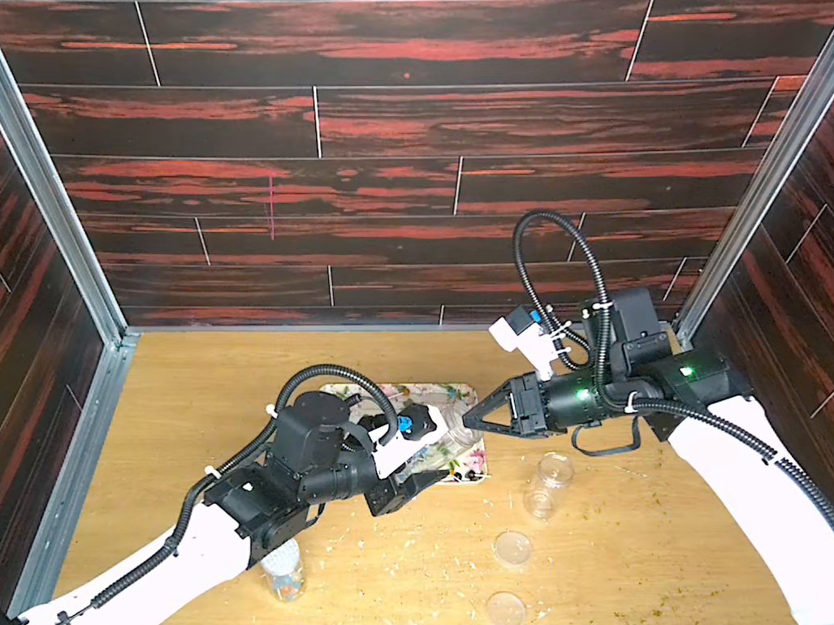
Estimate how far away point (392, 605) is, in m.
0.874
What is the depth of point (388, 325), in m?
1.239
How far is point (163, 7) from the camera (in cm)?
78.7
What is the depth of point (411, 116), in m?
0.896
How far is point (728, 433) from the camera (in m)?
0.480
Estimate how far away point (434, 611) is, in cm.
86.9
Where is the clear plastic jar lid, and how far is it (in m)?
(514, 550), 0.924 m
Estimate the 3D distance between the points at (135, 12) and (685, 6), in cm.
72.8
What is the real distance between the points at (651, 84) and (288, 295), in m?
0.699
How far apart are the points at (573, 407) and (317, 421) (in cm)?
26.4
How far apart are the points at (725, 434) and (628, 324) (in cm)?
13.8
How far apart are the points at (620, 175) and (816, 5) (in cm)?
30.6
